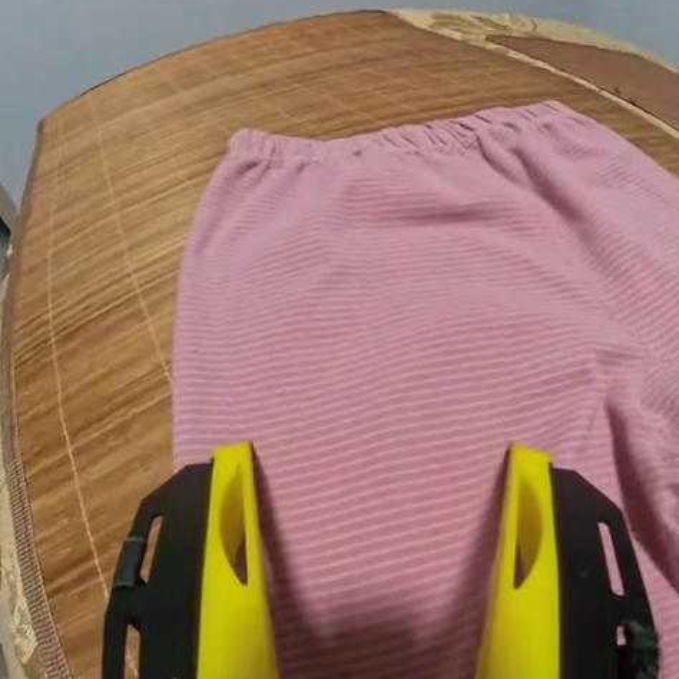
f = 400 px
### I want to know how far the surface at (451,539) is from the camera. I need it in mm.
~147 mm

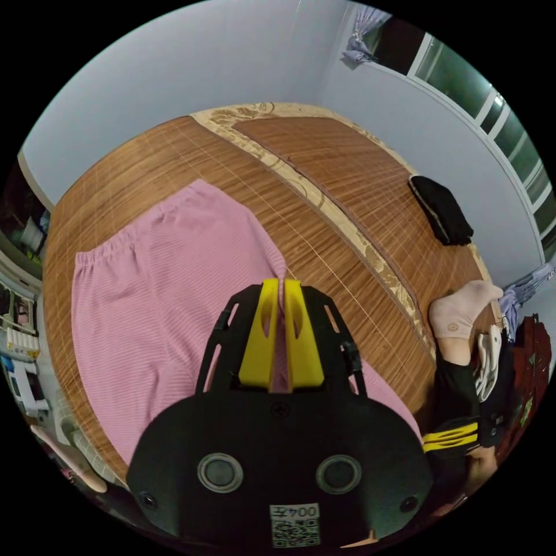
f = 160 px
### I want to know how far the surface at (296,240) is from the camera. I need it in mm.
~290 mm

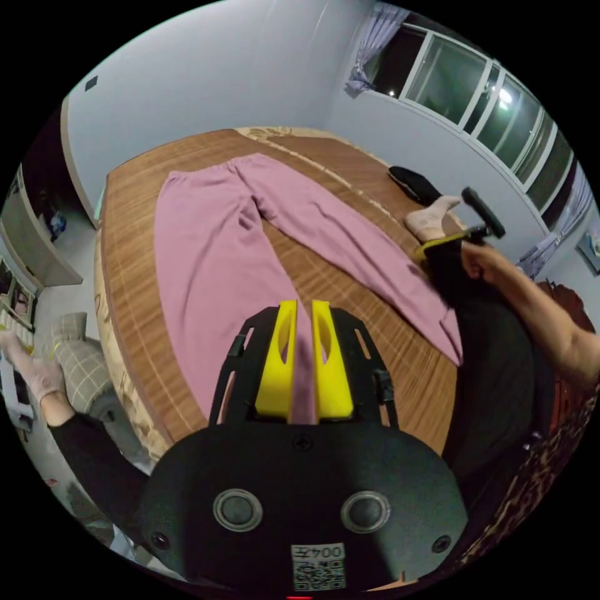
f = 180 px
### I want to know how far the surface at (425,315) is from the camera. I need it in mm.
~371 mm

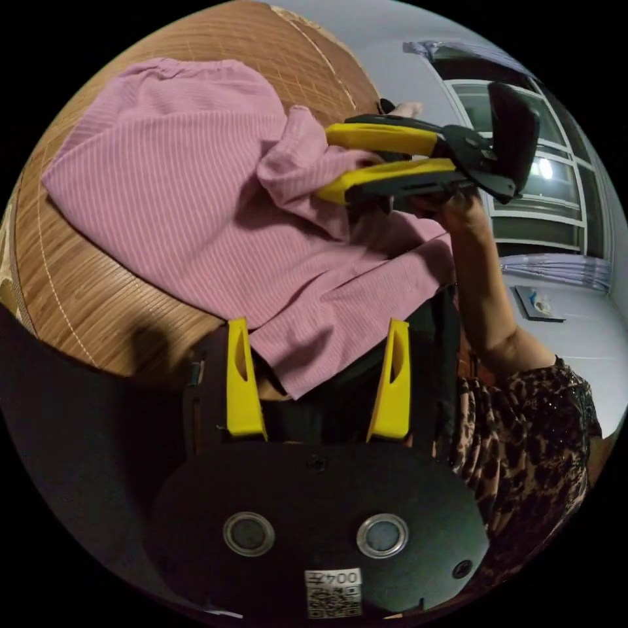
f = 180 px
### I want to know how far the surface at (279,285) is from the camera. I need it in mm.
~155 mm

